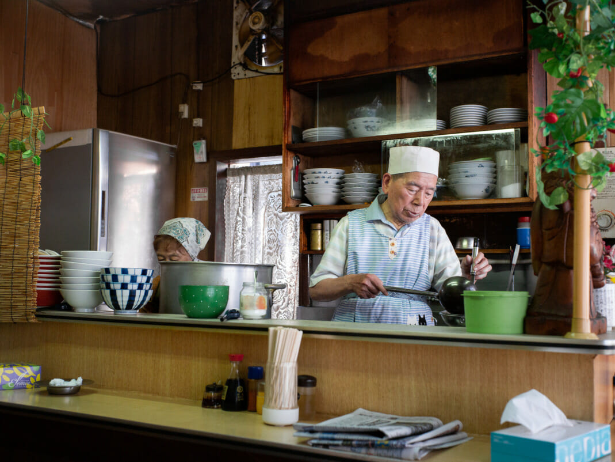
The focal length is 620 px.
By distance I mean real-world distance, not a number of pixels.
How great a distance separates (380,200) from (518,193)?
2.74 feet

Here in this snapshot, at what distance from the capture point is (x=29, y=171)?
2330 mm

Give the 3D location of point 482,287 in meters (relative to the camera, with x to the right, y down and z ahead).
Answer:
(1.02, 0.32, 3.60)

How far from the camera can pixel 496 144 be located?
11.0 feet

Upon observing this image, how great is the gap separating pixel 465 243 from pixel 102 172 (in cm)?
242

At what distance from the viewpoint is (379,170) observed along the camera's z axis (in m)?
3.90

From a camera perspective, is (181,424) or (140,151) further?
(140,151)

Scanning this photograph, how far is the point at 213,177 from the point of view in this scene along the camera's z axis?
470 cm

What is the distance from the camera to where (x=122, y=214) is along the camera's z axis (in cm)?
436

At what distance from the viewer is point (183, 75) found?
4915 mm

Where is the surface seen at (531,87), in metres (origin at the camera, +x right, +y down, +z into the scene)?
(1.17, -0.75, 3.25)

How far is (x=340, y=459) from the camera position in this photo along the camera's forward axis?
1.34 meters

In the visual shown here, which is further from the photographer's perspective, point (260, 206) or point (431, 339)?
point (260, 206)

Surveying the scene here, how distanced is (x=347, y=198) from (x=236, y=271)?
1433 millimetres

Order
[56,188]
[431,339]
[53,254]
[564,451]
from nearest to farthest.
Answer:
[564,451], [431,339], [53,254], [56,188]

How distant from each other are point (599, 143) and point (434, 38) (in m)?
1.11

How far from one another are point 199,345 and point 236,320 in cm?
16

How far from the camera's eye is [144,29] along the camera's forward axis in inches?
202

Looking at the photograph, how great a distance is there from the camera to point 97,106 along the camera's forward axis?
5313 mm

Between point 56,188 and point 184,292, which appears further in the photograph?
point 56,188

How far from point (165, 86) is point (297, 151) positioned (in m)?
1.62

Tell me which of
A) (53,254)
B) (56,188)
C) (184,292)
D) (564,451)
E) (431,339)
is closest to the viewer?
(564,451)

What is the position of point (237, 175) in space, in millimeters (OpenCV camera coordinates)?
(-527, -416, 4731)
